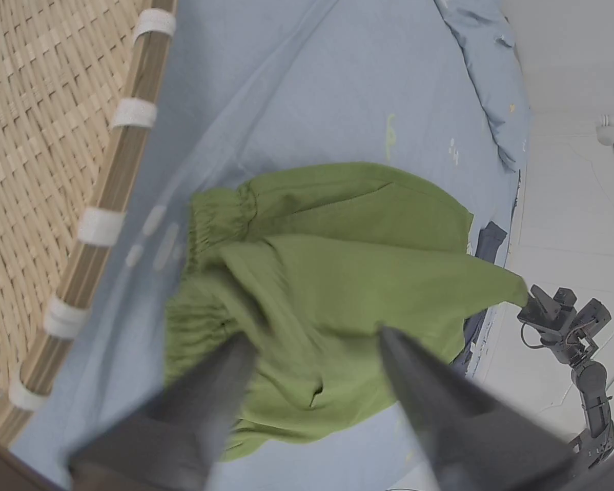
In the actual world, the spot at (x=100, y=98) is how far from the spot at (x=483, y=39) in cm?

Approximately 63.0 cm

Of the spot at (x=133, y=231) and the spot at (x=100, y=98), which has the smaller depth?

The spot at (x=100, y=98)

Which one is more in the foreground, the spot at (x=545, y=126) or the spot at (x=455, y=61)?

The spot at (x=455, y=61)

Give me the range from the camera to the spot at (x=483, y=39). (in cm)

Approximately 36.5 cm

